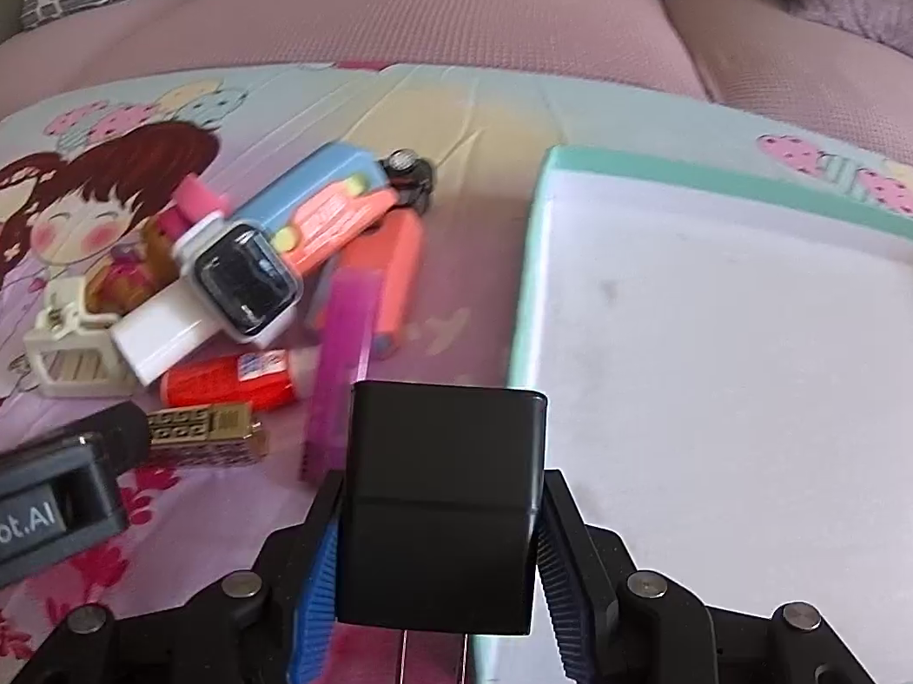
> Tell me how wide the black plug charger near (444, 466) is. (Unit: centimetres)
3.8
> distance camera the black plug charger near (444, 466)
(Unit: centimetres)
10.3
